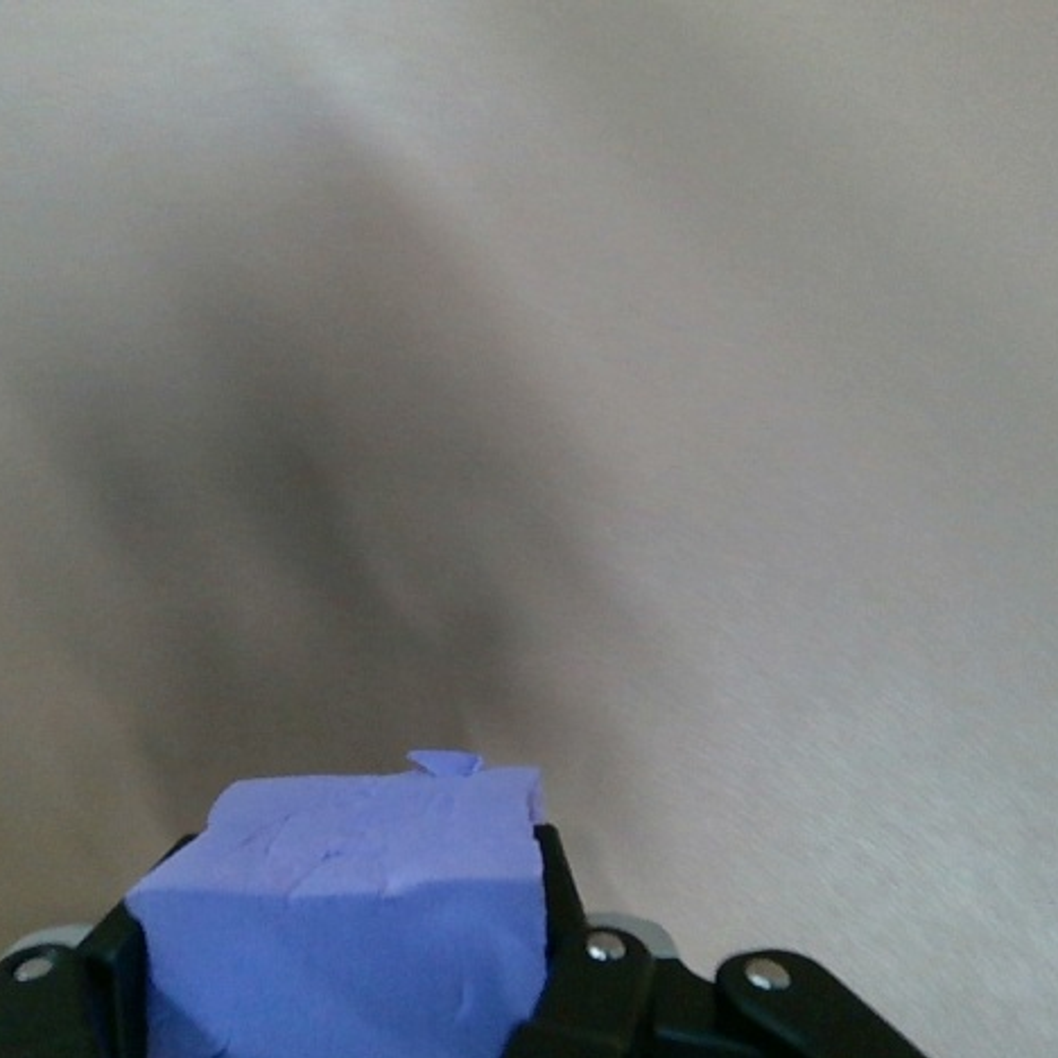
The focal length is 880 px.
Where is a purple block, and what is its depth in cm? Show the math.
Pixel: (344, 932)
Endpoints: (139, 917), (543, 917)
Size in the image = 543 - 139 = 404 px
Physical size ≈ 5.6 cm
Depth = focal length × physical size / size in the image = 880 × 5.6 / 404 = 12.2 cm
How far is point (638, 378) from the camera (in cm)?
21.4
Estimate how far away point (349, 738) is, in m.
0.220
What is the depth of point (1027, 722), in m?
0.189
